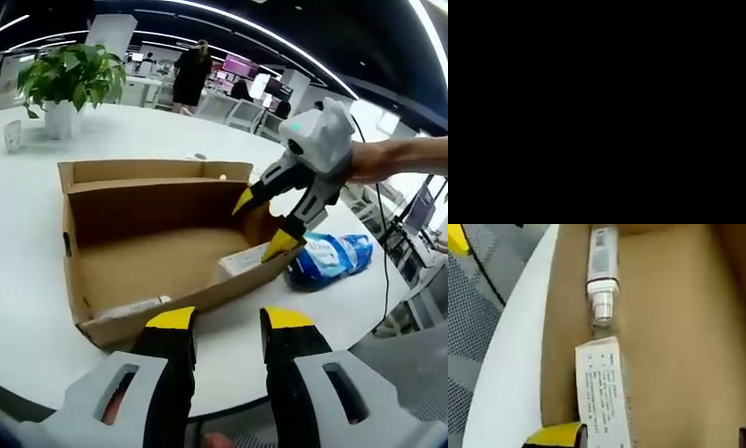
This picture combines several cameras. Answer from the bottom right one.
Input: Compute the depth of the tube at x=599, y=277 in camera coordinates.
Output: The camera is 8.5 in from the tube at x=599, y=277.
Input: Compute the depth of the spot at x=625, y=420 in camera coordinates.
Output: The camera is 5.0 in from the spot at x=625, y=420.
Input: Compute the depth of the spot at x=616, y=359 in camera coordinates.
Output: The camera is 5.7 in from the spot at x=616, y=359.
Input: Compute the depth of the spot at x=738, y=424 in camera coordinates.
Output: The camera is 6.1 in from the spot at x=738, y=424.
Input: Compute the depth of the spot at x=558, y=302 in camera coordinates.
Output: The camera is 6.4 in from the spot at x=558, y=302.
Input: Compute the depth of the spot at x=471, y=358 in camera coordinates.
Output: The camera is 19.2 in from the spot at x=471, y=358.
